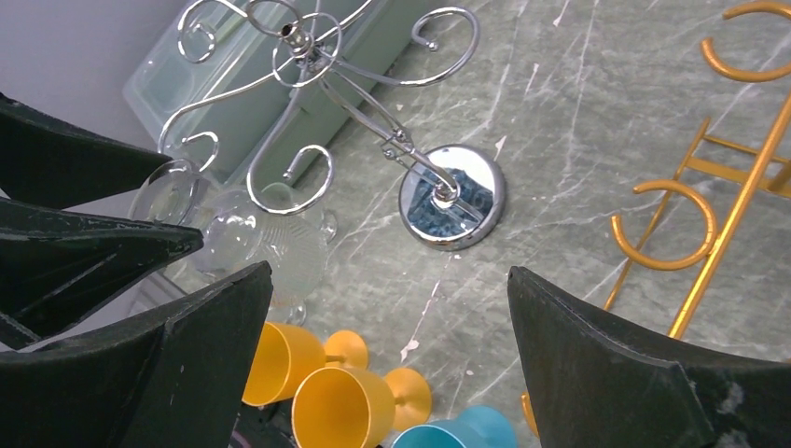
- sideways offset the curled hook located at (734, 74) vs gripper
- 5.2 inches right to line up with the curled hook located at (734, 74).
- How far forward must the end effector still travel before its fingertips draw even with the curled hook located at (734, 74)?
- About 2.4 inches, forward only.
